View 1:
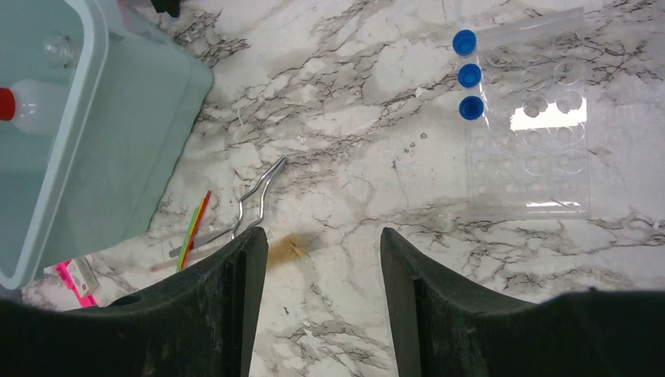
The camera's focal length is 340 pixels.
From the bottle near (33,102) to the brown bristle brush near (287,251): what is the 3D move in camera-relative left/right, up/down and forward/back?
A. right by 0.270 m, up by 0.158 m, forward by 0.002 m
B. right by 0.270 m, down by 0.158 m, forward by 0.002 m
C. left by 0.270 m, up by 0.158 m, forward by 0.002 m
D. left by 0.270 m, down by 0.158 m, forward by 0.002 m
B. right by 0.270 m, down by 0.158 m, forward by 0.002 m
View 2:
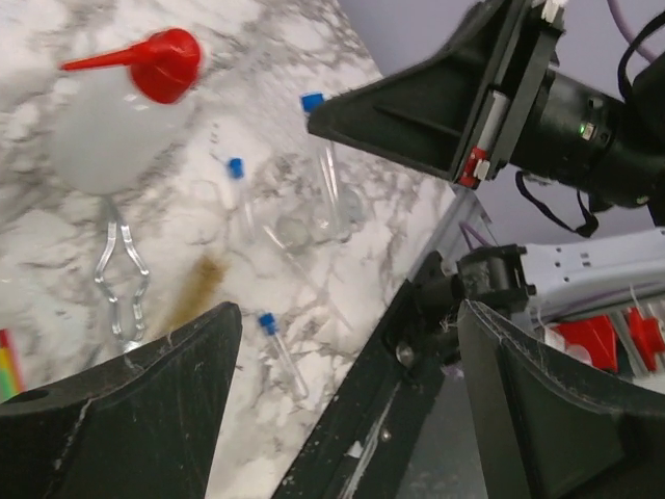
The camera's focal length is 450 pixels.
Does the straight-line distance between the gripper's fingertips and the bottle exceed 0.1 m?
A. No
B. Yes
B. Yes
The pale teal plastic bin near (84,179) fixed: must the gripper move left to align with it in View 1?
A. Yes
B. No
A. Yes
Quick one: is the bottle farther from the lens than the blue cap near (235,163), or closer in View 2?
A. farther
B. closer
B. closer
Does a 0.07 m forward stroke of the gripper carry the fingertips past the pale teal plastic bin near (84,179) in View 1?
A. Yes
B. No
B. No
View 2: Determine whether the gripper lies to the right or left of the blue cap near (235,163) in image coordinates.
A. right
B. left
A. right
